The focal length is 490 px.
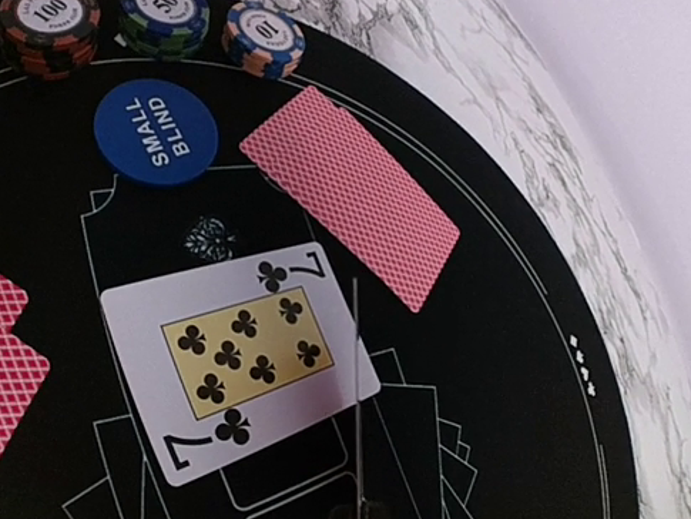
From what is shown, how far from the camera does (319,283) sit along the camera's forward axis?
187 millimetres

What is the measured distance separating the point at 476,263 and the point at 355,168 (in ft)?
0.264

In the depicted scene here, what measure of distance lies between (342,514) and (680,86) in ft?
1.596

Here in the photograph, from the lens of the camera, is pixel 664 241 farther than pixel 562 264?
Yes

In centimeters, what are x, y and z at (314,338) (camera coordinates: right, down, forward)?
(-1.1, 2.8, 17.5)

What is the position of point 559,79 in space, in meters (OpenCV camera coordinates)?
(0.230, -0.196, 0.473)

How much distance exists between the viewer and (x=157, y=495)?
12.3cm

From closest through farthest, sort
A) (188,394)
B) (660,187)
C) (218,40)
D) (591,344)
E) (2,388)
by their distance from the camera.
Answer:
(2,388), (188,394), (218,40), (591,344), (660,187)

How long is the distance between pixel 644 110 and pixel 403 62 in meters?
0.286

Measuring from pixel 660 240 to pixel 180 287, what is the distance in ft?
1.505

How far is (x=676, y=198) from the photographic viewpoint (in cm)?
40.4

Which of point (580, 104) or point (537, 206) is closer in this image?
point (537, 206)

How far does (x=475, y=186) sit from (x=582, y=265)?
11.7cm

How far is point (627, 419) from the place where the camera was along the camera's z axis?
0.291m

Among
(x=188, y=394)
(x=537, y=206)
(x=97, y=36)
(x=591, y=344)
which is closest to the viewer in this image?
(x=188, y=394)

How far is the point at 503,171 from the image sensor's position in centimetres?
30.4

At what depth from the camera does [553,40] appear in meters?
0.470

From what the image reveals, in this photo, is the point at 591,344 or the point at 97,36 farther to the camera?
the point at 591,344

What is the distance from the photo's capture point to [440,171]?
26.2cm

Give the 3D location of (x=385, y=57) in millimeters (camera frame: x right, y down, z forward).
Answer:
(24, -124, 284)

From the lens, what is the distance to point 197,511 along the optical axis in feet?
0.419

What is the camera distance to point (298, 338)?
0.563 feet

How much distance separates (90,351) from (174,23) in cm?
13.0
